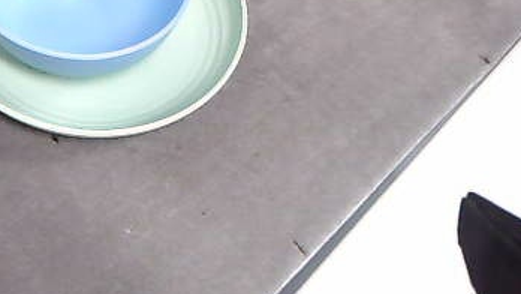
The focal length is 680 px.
The horizontal offset in the image from the tool tip to the green plate at (157,92) is 1.4 inches left.
Measured along the approach axis, the fingertips are short of the green plate at (157,92) by 11.6 inches.
